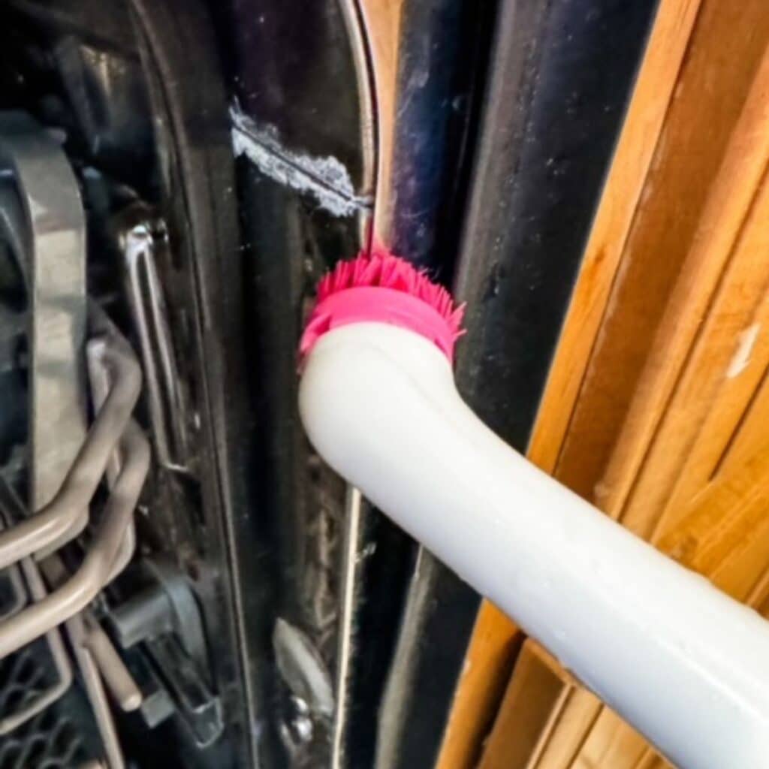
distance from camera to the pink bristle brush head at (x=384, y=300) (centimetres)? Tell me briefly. About 31.6 cm from the camera.
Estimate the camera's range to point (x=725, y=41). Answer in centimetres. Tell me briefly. It's 29.9 cm away.
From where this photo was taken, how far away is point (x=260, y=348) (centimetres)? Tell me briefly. 37.5 cm.
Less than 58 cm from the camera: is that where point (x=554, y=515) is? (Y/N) Y.
